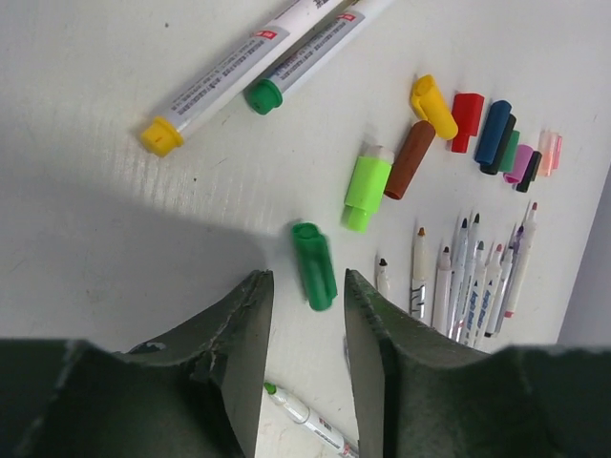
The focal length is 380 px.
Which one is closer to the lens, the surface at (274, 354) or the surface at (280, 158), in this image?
surface at (280, 158)
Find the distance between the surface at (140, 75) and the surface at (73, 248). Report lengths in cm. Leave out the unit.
5.3
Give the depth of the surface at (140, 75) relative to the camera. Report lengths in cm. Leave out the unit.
10.6
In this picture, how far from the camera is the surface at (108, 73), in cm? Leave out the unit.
10.0
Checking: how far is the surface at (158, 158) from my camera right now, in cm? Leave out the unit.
11.4
